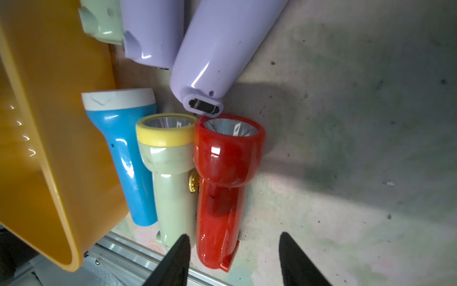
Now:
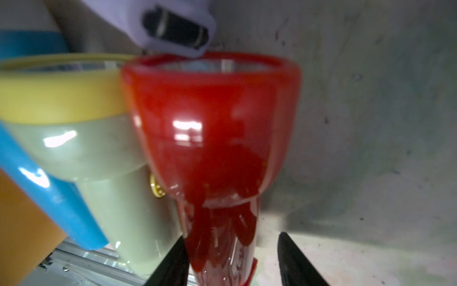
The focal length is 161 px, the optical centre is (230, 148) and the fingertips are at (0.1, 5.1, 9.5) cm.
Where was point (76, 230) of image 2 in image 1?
[137, 210]
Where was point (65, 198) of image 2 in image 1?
[139, 187]
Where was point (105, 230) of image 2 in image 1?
[158, 208]
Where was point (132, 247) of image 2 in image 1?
[172, 220]
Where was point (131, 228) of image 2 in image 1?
[174, 207]
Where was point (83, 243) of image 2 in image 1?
[139, 221]
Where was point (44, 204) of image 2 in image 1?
[127, 190]
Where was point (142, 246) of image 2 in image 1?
[178, 220]
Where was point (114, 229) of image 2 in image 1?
[165, 206]
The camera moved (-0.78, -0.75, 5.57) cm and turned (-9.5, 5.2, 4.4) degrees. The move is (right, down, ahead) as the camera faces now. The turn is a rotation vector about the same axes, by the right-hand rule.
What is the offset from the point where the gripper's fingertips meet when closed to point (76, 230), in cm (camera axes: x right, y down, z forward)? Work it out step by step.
In image 1: (137, 210)
Lens distortion: small
With the camera's turn undone = (137, 210) rotated by (9.5, -5.2, -4.4) degrees = (126, 191)
Disparity in x = 126 − 76 = 50 px
Pixels from centre = 126 − 230 = -104 px
Depth = (focal length × move right − pixels from centre × move ahead) ÷ disparity = (161 × (-0.78) − (-104) × 5.57) ÷ 50 = (-125.58 − (-579.28)) ÷ 50 = 453.7 ÷ 50 = 9.1 cm
Right of the camera ≈ -8.7 cm
Down from the camera ≈ 4.3 cm
Offset = (right, down, depth) − fingertips = (-8.7, 4.3, 9.1) − (0.1, 5.1, 9.5) = (-8.8, -0.8, -0.4) cm
Between the fingers? no
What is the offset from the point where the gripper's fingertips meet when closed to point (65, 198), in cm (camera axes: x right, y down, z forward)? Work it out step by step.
In image 1: (139, 187)
Lens distortion: small
With the camera's turn undone = (139, 187) rotated by (9.5, -5.2, -4.4) degrees = (124, 169)
Disparity in x = 124 − 65 = 59 px
Pixels from centre = 124 − 230 = -106 px
Depth = (focal length × move right − pixels from centre × move ahead) ÷ disparity = (161 × (-0.78) − (-106) × 5.57) ÷ 59 = (-125.58 − (-590.42)) ÷ 59 = 464.84 ÷ 59 = 7.9 cm
Right of the camera = (x − centre x) × depth ÷ focal length = (65 − 230) × 7.9 ÷ 161 = -8.1 cm
Down from the camera = (y − centre y) × depth ÷ focal length = (198 − 148) × 7.9 ÷ 161 = 2.5 cm
Offset = (right, down, depth) − fingertips = (-8.1, 2.5, 7.9) − (0.1, 5.1, 9.5) = (-8.2, -2.6, -1.6) cm
Between the fingers? no
